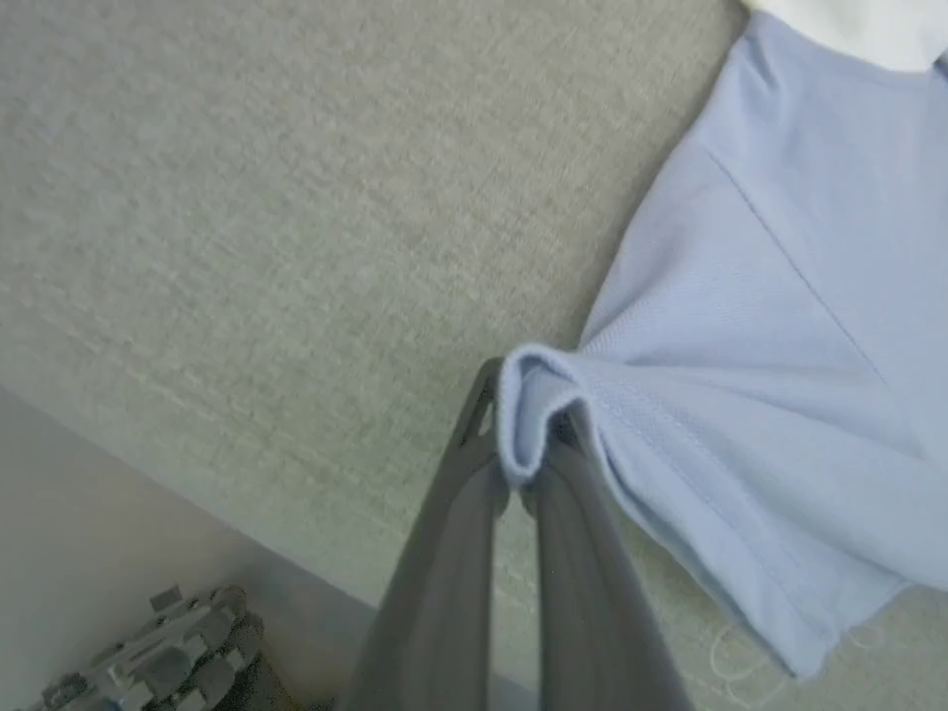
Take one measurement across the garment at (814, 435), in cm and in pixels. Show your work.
Physical size: about 20.6 cm
Edges: (814, 41), (814, 673)
Size in the image = 673 - 41 = 632 px
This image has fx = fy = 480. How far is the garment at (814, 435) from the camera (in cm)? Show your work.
Depth = focal length * physical size / size in the image = 480 * 20.6 / 632 = 15.6 cm
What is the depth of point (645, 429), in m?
0.128
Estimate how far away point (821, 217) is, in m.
0.153
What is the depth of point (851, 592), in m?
0.150
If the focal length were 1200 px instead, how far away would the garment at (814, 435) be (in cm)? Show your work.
Depth = focal length * physical size / size in the image = 1200 * 20.6 / 632 = 39.1 cm
